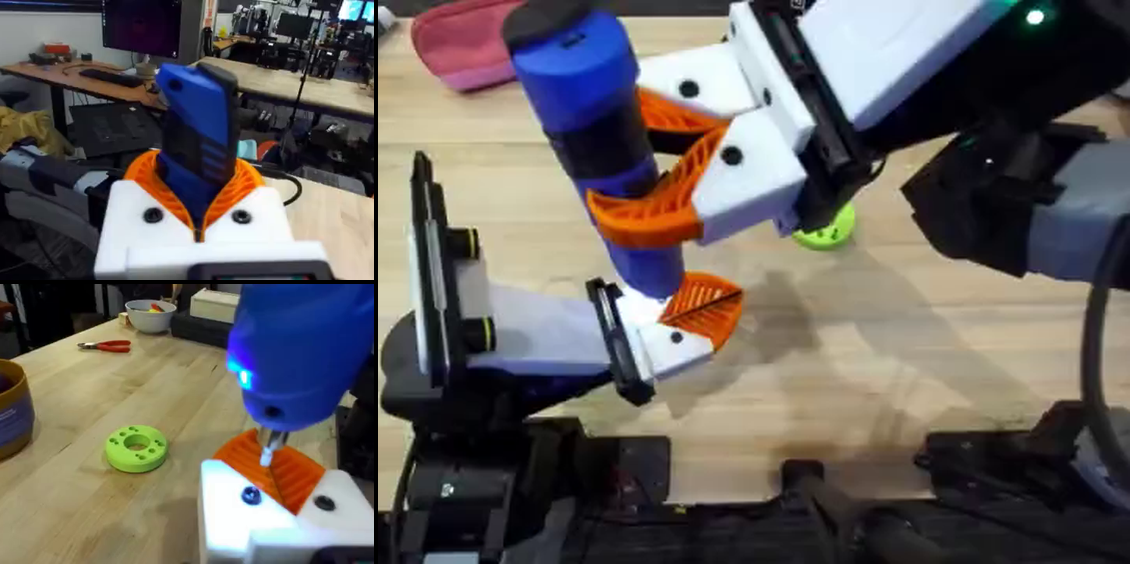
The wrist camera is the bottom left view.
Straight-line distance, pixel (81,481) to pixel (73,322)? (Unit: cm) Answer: 234.7 centimetres or so.
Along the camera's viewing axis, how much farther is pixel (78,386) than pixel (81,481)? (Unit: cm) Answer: Roughly 20.2 centimetres.
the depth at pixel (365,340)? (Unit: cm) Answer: That's 8.4 centimetres.
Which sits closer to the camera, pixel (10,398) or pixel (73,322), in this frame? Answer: Pixel (10,398).
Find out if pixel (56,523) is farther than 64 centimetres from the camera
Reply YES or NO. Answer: NO.
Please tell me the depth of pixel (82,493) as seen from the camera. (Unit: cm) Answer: About 35.2 centimetres from the camera.
